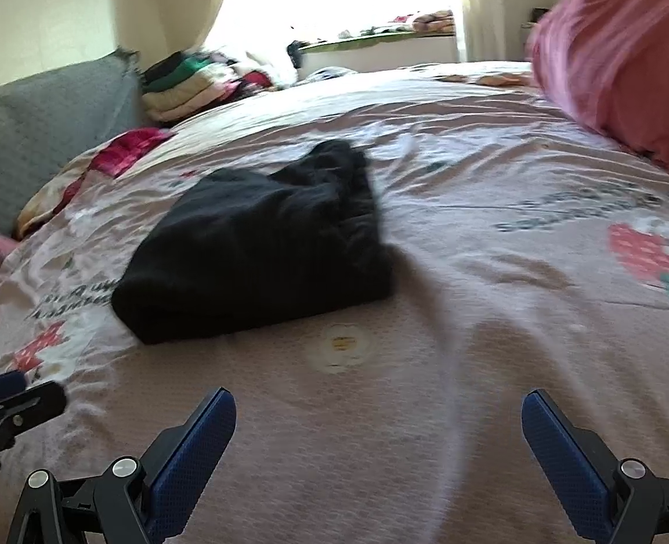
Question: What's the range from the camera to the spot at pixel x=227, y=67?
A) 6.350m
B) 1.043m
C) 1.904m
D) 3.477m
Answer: C

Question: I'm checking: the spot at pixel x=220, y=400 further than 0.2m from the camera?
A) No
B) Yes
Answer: A

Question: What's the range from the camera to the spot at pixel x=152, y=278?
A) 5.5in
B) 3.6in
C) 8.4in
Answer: C

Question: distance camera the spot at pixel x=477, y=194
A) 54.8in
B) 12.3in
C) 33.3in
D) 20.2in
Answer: B

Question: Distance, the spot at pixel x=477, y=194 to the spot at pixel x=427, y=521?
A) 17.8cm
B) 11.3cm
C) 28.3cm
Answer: C

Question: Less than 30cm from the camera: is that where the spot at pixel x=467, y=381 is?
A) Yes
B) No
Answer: A

